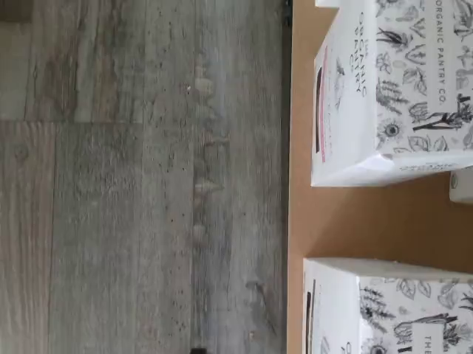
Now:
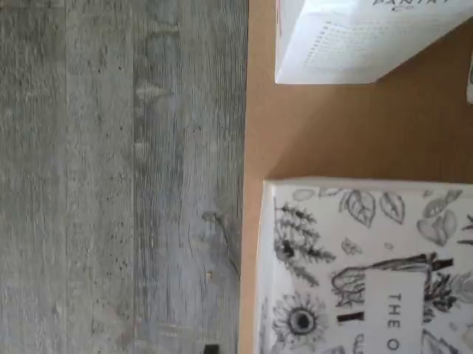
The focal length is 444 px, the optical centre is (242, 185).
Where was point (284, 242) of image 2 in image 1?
[366, 308]
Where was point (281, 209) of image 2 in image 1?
[364, 289]
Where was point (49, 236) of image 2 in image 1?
[123, 303]
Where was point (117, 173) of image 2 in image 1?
[179, 251]
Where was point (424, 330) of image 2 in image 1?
out of view
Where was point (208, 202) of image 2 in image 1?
[250, 273]
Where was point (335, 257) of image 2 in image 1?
[395, 317]
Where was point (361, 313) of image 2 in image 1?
[410, 347]
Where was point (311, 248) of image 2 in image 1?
[382, 311]
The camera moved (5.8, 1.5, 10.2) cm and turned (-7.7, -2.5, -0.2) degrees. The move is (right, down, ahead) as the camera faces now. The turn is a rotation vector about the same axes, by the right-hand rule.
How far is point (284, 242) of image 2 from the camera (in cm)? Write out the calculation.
In image 1: (366, 308)
Lens distortion: small
Without the rotation = (366, 308) rotated by (7.7, 2.5, 0.2) degrees = (383, 247)
Disparity in x = 383 - 284 = 99 px
Pixels from centre = 383 - 242 = 141 px
Depth = (focal length × move right - pixels from centre × move ahead) / disparity = (444 × 5.8 - 141 × 10.2) / 99 = (2575.2 - 1438.2) / 99 = 1137 / 99 = 11.5 cm
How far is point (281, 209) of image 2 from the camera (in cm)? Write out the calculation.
In image 1: (364, 289)
Lens distortion: small
Without the rotation = (364, 289) rotated by (7.7, 2.5, 0.2) degrees = (382, 229)
Disparity in x = 382 - 281 = 101 px
Pixels from centre = 382 - 242 = 140 px
Depth = (focal length × move right - pixels from centre × move ahead) / disparity = (444 × 5.8 - 140 × 10.2) / 101 = (2575.2 - 1428) / 101 = 1147.2 / 101 = 11.4 cm
